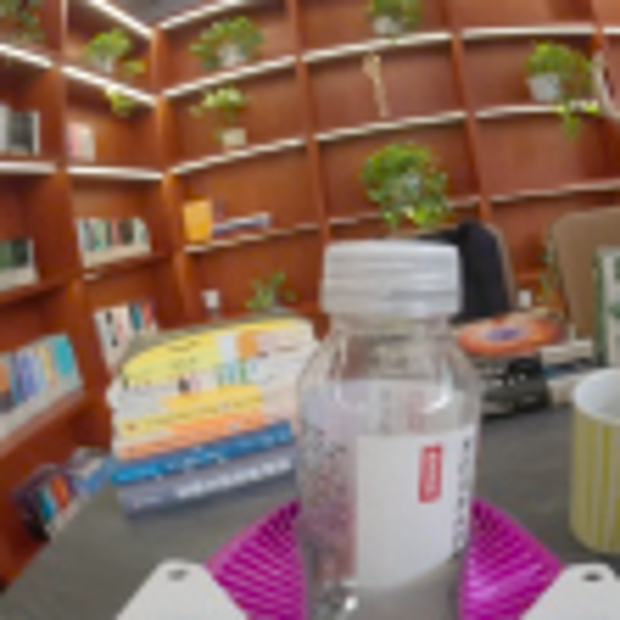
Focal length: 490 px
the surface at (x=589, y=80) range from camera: 196.1 centimetres
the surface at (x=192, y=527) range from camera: 35.2 centimetres
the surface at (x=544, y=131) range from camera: 227.0 centimetres
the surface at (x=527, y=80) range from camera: 222.9 centimetres
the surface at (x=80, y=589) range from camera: 27.9 centimetres
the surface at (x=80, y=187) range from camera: 214.7 centimetres
